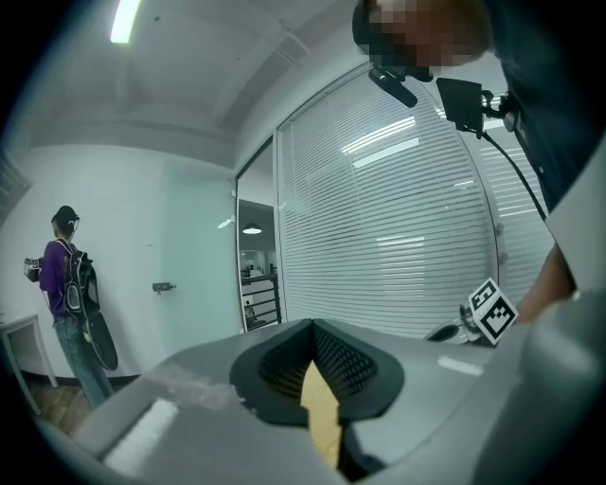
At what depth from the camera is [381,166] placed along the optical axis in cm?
56.6

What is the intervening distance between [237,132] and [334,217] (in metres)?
2.262

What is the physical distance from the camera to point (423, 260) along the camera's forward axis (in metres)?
0.461

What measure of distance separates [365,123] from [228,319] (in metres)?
2.050

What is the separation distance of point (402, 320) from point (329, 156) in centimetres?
92.4

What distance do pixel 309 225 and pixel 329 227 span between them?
0.137 m

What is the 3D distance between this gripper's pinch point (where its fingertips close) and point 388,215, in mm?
592

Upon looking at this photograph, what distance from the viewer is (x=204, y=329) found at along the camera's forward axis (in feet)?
3.784

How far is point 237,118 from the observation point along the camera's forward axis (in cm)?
163.1

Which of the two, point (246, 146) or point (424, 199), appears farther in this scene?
point (246, 146)

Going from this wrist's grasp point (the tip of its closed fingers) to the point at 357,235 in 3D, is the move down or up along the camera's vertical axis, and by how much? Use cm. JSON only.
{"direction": "up", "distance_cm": 9.8}

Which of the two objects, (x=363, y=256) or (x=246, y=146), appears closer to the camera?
(x=363, y=256)

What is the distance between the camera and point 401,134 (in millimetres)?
482

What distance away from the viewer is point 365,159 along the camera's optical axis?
0.616 metres

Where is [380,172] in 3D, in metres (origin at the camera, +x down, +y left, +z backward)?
(-0.331, -0.336, -0.572)

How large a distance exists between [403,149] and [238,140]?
2.140m

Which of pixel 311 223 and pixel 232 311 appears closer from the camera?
pixel 311 223

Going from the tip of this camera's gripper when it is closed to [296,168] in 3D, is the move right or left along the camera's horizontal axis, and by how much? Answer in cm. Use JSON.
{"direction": "left", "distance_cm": 7.8}

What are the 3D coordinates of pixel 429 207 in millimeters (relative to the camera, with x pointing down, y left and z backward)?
(-143, -474, -443)

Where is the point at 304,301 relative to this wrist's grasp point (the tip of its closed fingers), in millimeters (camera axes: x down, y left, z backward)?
(295, 23, -724)

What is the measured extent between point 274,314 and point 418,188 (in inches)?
93.41

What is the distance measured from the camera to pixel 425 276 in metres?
0.452

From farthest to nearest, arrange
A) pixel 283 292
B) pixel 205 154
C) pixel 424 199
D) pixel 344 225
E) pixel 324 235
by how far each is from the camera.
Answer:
pixel 205 154 > pixel 283 292 > pixel 324 235 > pixel 344 225 > pixel 424 199

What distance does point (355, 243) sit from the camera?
65.9 centimetres

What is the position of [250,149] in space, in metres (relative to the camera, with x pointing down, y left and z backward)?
(-1.069, 0.630, -1.353)

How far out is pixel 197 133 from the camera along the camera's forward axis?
1335 millimetres

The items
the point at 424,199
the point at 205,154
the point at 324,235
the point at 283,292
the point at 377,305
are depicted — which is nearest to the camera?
the point at 424,199
